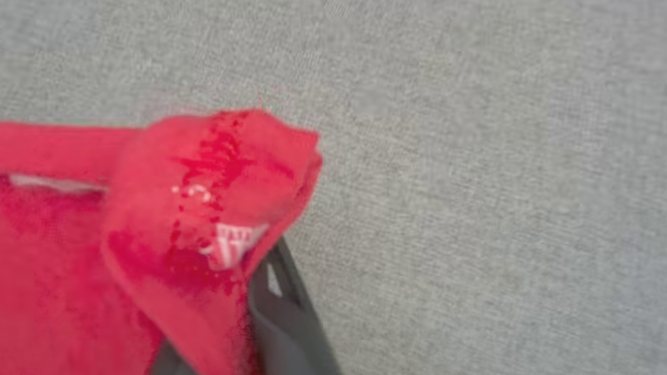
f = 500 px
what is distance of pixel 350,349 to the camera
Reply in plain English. Pixel 350,349 has a depth from the camera of 0.181m.
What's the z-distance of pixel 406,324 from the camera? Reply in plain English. The camera is separated from pixel 406,324 by 0.185m.
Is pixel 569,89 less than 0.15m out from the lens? no
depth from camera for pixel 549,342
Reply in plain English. The camera depth at pixel 549,342 is 0.190m.
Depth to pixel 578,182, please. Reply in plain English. Along the camera's viewing axis, pixel 578,182 is 0.206m out.
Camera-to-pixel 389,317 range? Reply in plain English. The camera depth at pixel 389,317 is 0.185m.
